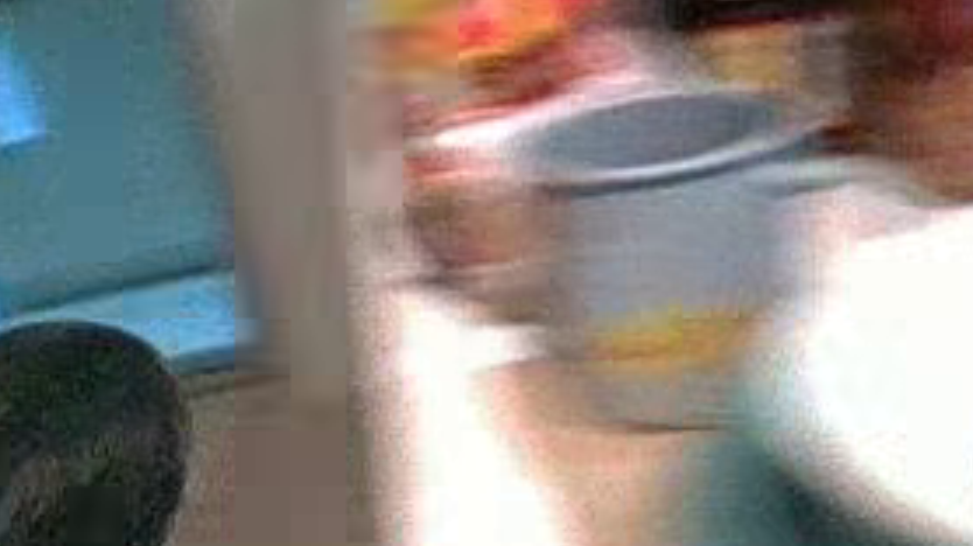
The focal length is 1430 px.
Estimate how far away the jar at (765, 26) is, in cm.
54.3
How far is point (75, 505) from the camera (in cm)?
7.9
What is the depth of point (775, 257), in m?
0.395
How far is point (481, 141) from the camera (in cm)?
47.9
